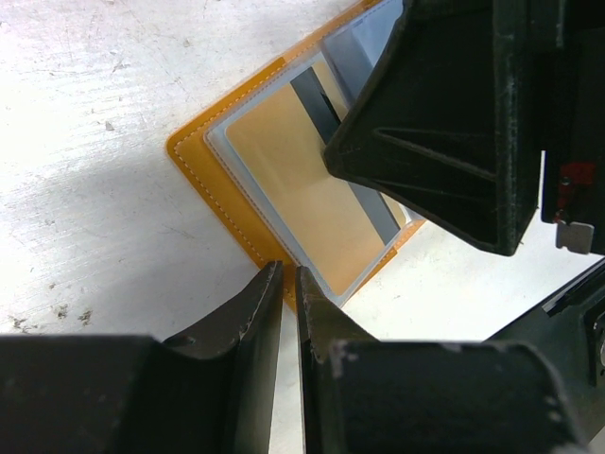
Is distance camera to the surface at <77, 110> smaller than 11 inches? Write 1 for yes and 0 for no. 1
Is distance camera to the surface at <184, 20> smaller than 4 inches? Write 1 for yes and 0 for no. 0
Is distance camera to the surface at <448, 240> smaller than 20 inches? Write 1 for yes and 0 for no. 1
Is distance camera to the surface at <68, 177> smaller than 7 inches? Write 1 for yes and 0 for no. 1
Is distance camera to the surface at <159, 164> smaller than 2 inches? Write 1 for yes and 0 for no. 0
